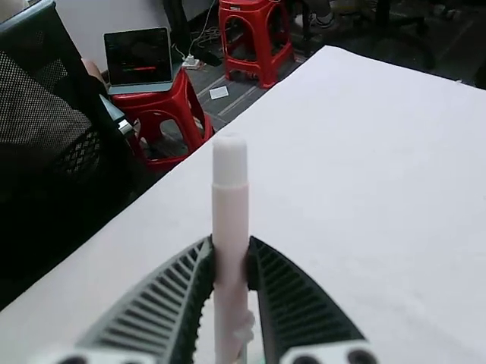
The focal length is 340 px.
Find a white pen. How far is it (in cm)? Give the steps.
Location: (225, 218)
Endpoints: (215, 249), (247, 249)
Apparent size = 247 - 215 = 32 px
Real size ≈ 1.2 cm
Distance from the camera = focal length * real size / apparent size = 340 * 1.2 / 32 = 12.8 cm
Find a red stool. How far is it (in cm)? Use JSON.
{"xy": [254, 13], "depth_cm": 189.6}
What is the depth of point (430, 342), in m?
0.34
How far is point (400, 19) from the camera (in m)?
2.12
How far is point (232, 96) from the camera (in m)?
2.15
